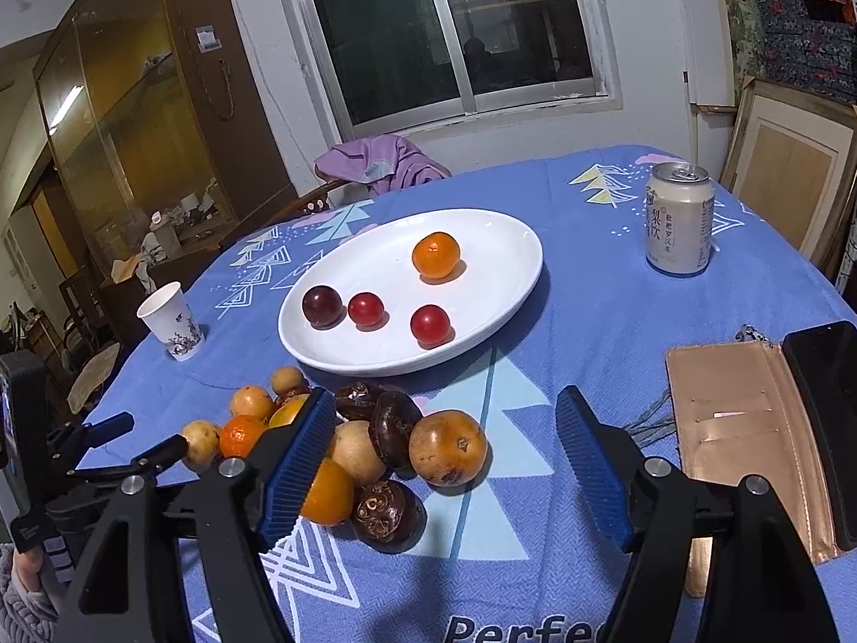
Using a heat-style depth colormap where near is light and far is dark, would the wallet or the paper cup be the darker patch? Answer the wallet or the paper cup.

The paper cup

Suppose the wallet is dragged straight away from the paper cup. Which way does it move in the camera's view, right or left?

Right

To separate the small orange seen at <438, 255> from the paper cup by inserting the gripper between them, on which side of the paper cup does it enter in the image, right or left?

Right

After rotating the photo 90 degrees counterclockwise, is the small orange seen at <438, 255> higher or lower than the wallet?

Lower

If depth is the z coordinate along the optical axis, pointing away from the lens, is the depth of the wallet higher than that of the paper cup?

No

